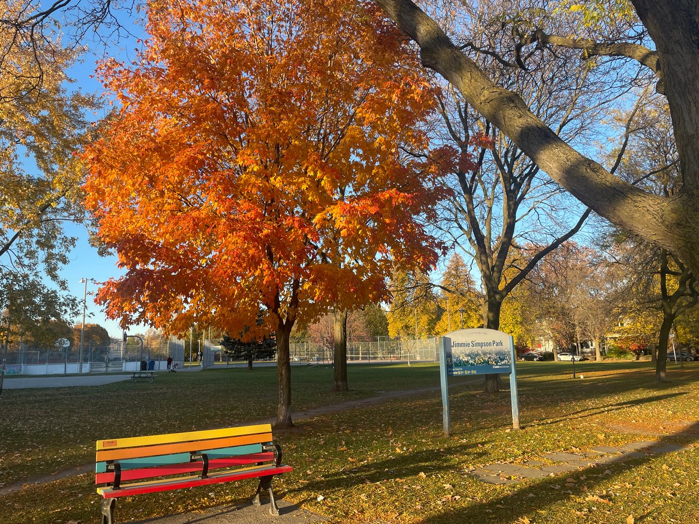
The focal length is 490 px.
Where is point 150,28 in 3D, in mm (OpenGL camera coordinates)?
(-3771, 4436, -9305)

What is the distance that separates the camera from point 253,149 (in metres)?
8.16

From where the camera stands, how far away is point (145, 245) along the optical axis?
7.23m

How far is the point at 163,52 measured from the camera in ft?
27.6

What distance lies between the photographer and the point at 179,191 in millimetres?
8250

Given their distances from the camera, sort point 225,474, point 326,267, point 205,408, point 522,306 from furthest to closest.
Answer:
point 522,306
point 205,408
point 326,267
point 225,474

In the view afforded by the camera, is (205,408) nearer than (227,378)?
Yes

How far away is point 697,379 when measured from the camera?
21141 mm

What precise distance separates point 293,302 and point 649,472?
20.5ft

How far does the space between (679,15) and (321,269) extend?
573 centimetres

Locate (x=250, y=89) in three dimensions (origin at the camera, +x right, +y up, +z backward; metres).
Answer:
(-1.83, 3.19, -9.05)

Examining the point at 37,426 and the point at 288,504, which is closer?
the point at 288,504

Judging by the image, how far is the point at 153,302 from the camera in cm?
720

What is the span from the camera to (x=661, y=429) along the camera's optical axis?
362 inches

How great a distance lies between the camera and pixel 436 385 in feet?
71.6

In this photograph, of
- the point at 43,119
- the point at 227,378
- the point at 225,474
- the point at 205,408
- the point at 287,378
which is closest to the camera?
the point at 225,474

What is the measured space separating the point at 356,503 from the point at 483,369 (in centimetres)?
503

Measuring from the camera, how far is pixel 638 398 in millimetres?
14367

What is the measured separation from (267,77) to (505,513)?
7.83 metres

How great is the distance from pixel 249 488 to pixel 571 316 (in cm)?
3490

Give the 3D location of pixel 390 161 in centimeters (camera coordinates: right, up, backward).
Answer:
(76, 188, -913)

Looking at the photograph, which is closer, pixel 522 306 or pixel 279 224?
pixel 279 224

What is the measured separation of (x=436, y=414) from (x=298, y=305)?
489 cm
